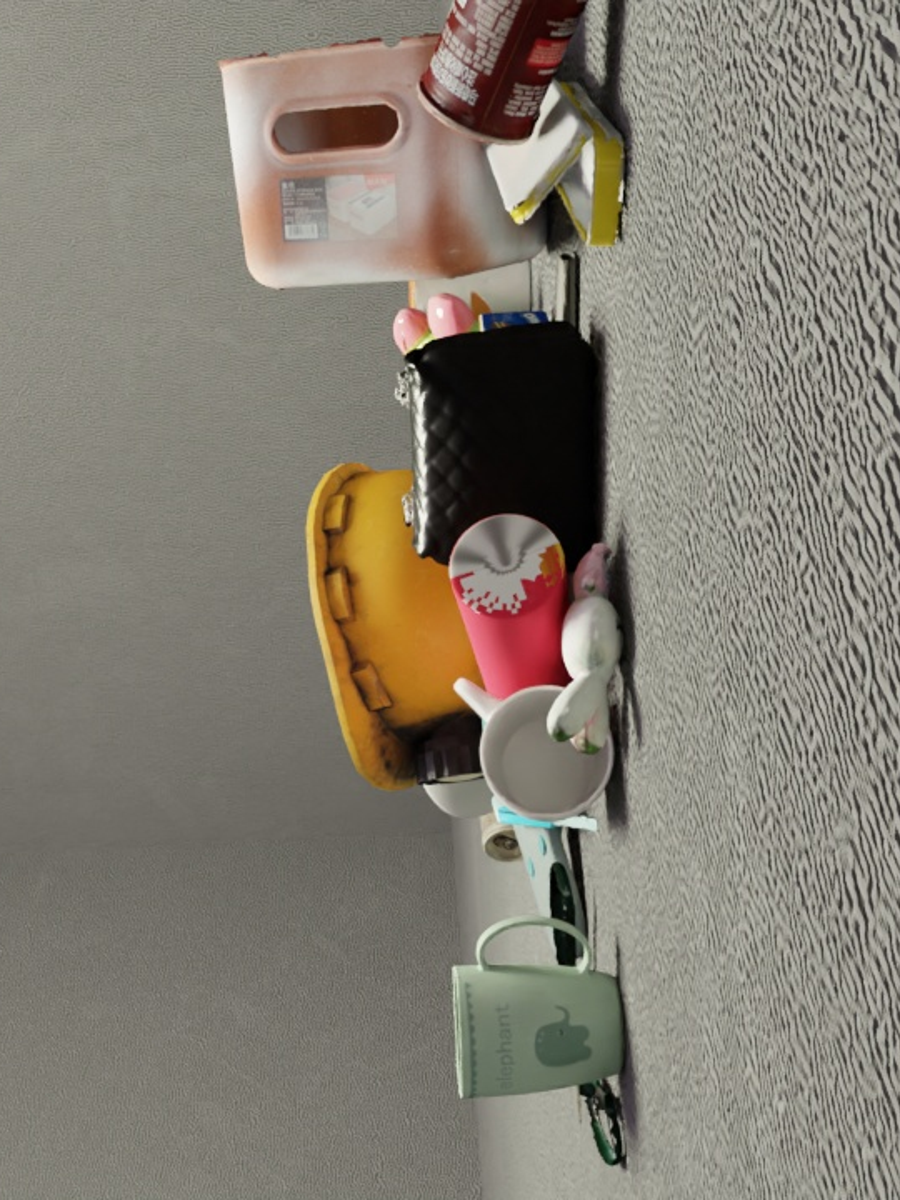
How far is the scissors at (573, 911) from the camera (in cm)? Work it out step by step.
Opposite edges: (558, 863), (613, 1166)
True size across the view ≈ 21.5 cm
Apparent size = √((613 - 558)² + (1166 - 863)²) = 308 px
Focal length ≈ 1530 px
Depth = focal length × true size / apparent size = 1530 × 21.5 / 308 = 106.8 cm
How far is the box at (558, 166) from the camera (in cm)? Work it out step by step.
Opposite edges: (581, 87), (581, 240)
True size across the view ≈ 9.1 cm
Apparent size = 240 - 87 = 153 px
Depth = focal length × true size / apparent size = 1530 × 9.1 / 153 = 91.0 cm
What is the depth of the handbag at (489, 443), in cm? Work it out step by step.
Opposite edges: (566, 322), (568, 563)
True size across the view ≈ 15.6 cm
Apparent size = √((568 - 566)² + (563 - 322)²) = 241 px
Depth = focal length × true size / apparent size = 1530 × 15.6 / 241 = 99.0 cm
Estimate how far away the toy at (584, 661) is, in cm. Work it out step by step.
Opposite edges: (604, 544), (576, 749)
True size across the view ≈ 12.0 cm
Apparent size = √((604 - 576)² + (749 - 544)²) = 207 px
Depth = focal length × true size / apparent size = 1530 × 12.0 / 207 = 88.7 cm
